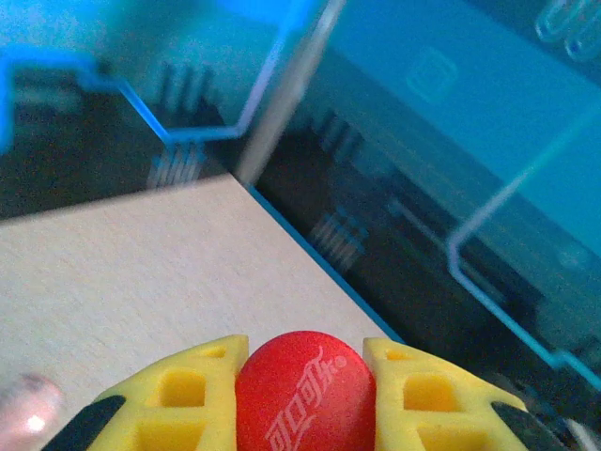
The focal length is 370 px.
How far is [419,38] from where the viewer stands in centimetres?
67.4

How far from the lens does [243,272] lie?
759 mm

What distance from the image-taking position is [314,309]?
2.565 ft

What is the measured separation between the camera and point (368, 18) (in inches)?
28.22

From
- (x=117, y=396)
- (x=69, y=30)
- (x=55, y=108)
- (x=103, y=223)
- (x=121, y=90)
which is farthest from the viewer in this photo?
(x=103, y=223)

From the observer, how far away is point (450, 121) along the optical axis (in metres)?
0.681

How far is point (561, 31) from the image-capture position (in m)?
0.554

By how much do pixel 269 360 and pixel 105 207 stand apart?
73.6cm

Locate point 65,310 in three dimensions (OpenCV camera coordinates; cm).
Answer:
(-34.9, 12.7, 53.7)

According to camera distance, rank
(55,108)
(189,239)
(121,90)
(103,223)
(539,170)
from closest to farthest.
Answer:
(55,108) → (121,90) → (539,170) → (103,223) → (189,239)

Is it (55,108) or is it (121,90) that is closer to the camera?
(55,108)

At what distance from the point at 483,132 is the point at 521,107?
69 mm

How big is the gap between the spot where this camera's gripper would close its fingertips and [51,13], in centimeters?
54.1

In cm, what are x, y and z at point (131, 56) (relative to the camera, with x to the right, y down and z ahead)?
(-25.5, -25.4, 54.8)

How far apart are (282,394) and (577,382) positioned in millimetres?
828

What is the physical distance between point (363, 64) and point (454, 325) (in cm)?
58.1

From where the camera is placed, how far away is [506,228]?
67.2cm

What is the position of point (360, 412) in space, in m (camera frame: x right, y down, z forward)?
(0.012, 0.037, 0.072)

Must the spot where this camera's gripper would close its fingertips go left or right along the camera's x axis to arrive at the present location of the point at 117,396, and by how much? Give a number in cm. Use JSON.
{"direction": "left", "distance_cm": 3.4}

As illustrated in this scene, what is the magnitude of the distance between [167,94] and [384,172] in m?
0.454

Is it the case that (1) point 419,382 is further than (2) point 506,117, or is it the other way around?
(2) point 506,117

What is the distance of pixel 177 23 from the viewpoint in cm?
56.1

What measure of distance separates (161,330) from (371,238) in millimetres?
485

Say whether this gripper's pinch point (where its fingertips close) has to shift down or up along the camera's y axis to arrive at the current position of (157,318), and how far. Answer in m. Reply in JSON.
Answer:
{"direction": "down", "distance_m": 0.119}

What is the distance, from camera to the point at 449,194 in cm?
71.6

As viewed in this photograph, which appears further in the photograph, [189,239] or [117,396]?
[189,239]

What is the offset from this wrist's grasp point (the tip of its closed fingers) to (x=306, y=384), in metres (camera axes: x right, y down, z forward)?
(0.000, -0.002, -0.020)
